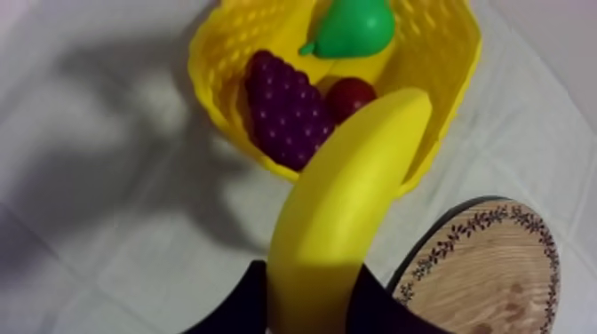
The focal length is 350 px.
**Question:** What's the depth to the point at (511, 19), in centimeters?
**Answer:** 41.3 cm

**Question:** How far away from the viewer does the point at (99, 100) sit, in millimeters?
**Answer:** 298 mm

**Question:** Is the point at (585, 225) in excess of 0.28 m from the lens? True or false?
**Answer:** True

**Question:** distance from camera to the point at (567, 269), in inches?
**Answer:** 16.4 in

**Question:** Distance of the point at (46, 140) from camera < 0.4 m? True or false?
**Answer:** True

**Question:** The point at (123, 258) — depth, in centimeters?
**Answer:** 29.1 cm

